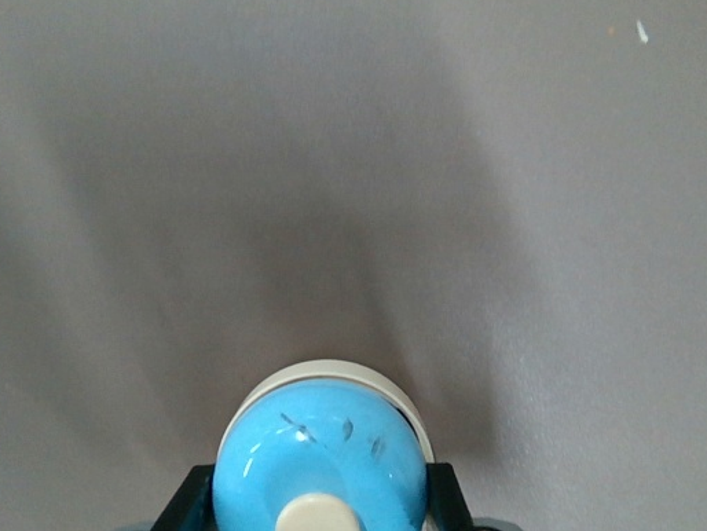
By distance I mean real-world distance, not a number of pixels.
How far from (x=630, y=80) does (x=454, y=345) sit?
0.300ft

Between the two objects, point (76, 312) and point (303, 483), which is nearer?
point (303, 483)

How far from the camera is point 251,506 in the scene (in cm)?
12.5

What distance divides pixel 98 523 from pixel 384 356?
0.352 ft

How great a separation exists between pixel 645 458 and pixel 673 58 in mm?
117

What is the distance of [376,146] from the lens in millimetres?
158

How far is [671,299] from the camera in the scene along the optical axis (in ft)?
0.506

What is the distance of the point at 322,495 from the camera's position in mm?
120

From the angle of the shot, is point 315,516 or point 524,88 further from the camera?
point 524,88

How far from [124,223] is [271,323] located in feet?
0.178

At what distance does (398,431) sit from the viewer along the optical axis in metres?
0.131

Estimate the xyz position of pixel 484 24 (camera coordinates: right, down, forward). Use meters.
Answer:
(0.038, -0.069, 0.155)

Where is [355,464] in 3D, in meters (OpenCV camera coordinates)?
(0.000, 0.047, 0.123)

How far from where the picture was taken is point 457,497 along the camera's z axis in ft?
0.429

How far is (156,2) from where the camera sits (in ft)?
0.526

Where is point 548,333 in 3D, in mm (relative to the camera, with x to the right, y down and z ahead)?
(58, 20, 157)

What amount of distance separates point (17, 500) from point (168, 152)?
122 mm

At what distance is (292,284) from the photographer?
0.160 m

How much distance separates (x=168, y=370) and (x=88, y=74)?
92 mm

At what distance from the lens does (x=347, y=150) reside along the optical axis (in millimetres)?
158

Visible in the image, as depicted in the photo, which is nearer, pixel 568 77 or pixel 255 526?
pixel 255 526
